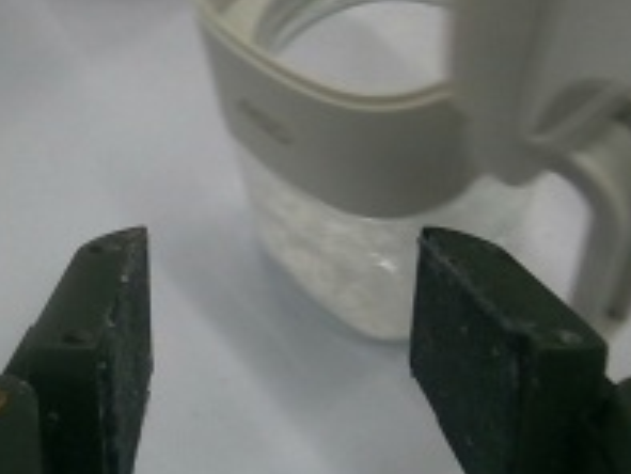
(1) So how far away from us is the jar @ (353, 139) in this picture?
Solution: 5.5 inches
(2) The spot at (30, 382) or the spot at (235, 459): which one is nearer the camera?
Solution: The spot at (30, 382)
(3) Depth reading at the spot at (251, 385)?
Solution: 8.2 inches
